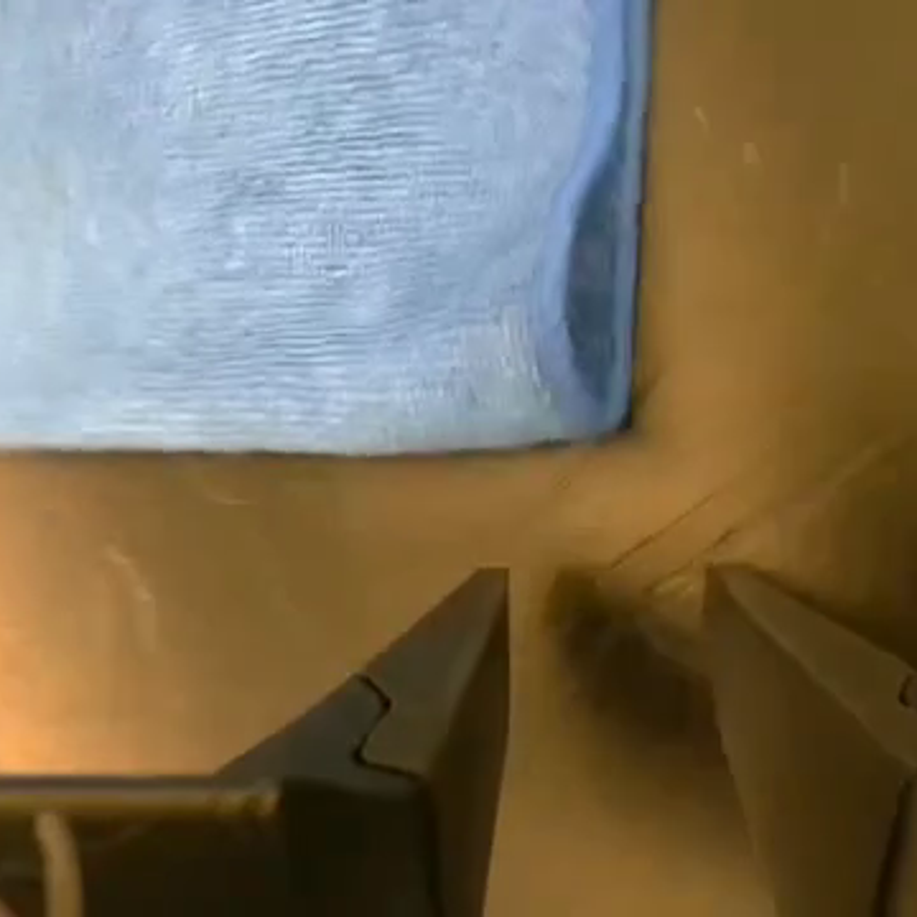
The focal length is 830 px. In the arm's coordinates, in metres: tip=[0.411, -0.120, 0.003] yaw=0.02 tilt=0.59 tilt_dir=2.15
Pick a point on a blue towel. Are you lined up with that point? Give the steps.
Blue towel: at (118, 225)
Where the gripper would land: (618, 609)
Offset right in the image ≈ -0.085 m
Offset up in the image ≈ 0.065 m
Image right, in the arm's axes = (cos(yaw), sin(yaw)) = (cos(0.02), sin(0.02)) = (1.000, 0.020)
Image up, in the arm's axes = (-sin(yaw), cos(yaw)) = (-0.020, 1.000)
Move = offset right · image right + offset up · image up = -0.085 · (1.000, 0.020) + 0.065 · (-0.020, 1.000) = (-0.086, 0.063) m
New position = tip + move = (0.411, -0.120) + (-0.086, 0.063) = (0.325, -0.057) m
Length of the move = √((-0.086)² + 0.063²) = 0.107 m
Lined up (within 0.02 m)? 0.107 ≥ 0.02, so no
